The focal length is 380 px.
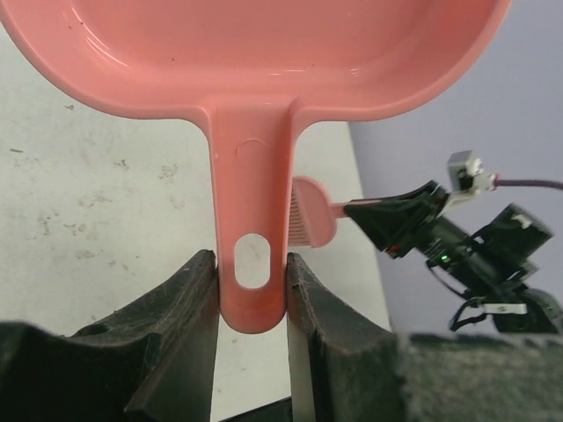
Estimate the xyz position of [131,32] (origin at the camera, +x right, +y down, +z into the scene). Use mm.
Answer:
(-48, -57, 120)

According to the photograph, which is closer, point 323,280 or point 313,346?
point 313,346

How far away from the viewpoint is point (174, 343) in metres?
0.074

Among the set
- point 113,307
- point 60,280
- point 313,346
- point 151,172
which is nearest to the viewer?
point 313,346

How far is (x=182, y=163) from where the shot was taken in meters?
0.574

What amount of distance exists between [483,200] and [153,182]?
0.642 m

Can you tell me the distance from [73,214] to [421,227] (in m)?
0.428

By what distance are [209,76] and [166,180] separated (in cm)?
44.4

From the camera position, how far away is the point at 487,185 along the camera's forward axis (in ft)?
1.448

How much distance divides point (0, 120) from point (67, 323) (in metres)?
0.241

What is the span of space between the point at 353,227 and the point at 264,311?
0.733 meters

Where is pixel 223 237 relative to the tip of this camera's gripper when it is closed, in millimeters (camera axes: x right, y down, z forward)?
(-7, -10, -24)

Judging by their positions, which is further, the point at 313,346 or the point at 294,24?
the point at 294,24

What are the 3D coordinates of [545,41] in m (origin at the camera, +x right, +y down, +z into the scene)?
(0.494, -0.317, 0.732)

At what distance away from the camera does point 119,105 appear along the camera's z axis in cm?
11.0

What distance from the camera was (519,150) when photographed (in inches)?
29.43

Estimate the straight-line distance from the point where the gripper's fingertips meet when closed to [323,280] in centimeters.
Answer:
59.8

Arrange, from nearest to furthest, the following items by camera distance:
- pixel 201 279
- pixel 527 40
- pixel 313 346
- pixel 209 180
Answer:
pixel 313 346 < pixel 201 279 < pixel 209 180 < pixel 527 40

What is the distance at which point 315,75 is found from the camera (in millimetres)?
128

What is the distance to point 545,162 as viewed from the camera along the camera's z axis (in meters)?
0.716

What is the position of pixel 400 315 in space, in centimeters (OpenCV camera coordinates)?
(27.4, 24.0, 88.5)

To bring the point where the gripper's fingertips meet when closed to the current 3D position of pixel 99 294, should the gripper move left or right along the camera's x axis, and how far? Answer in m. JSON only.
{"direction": "left", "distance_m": 0.203}

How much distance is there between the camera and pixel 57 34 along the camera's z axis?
109 millimetres

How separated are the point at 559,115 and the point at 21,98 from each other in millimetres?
856

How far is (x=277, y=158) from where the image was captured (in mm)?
119

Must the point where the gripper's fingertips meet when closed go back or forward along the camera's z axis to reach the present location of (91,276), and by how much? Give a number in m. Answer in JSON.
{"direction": "forward", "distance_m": 0.288}
